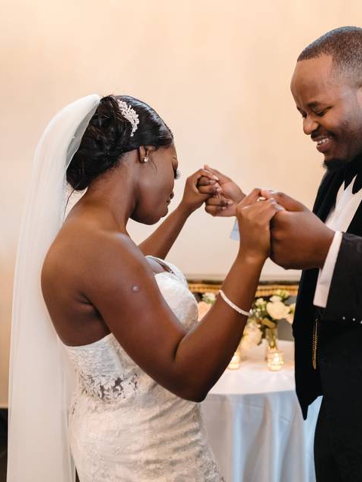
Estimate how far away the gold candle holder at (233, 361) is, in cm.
353.9
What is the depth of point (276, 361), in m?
3.506
